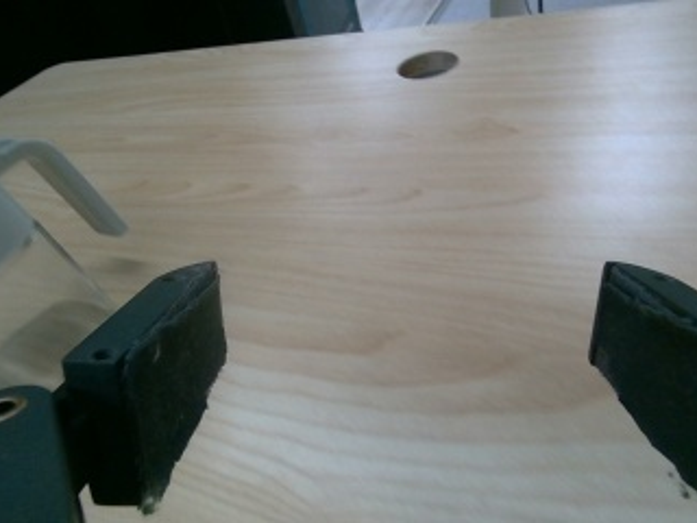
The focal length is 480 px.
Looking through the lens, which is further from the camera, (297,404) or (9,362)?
(9,362)

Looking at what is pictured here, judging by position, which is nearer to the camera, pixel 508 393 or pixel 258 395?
pixel 508 393

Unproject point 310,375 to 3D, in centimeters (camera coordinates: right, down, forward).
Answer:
(-1.6, 4.9, 20.4)

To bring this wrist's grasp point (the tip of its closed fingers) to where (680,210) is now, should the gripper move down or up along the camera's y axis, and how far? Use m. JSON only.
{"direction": "up", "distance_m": 0.031}

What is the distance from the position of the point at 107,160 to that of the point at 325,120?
19.2 centimetres

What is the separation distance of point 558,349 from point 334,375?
0.092 metres

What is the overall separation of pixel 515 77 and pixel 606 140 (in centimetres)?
9.8

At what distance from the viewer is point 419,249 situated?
0.787 ft

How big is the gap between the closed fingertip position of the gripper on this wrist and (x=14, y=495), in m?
0.081

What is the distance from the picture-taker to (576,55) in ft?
1.087

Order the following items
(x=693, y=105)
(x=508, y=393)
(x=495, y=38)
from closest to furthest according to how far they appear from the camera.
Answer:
1. (x=508, y=393)
2. (x=693, y=105)
3. (x=495, y=38)

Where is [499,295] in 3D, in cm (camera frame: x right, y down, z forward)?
(6.8, 1.5, 20.9)

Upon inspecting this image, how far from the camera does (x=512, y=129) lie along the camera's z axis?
0.290 meters

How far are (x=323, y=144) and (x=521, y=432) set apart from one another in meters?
0.232

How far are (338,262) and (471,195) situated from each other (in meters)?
0.082

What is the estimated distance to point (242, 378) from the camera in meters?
0.212

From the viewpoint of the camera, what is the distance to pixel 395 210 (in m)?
0.265

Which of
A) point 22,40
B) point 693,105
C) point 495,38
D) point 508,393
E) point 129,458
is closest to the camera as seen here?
point 129,458

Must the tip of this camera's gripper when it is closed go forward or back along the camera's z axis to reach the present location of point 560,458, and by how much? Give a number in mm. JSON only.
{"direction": "forward", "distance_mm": 45}

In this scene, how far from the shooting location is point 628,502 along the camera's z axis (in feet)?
0.472

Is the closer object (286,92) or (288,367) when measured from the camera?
(288,367)

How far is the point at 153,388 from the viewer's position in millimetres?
70

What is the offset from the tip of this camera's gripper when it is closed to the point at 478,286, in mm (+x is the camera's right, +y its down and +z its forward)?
(46, 5, 103)

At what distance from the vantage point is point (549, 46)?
34.9 centimetres

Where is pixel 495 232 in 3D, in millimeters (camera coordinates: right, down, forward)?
(74, -15, 236)

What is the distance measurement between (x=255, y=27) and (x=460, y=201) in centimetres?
141.9

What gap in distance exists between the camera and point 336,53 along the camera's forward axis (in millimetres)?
440
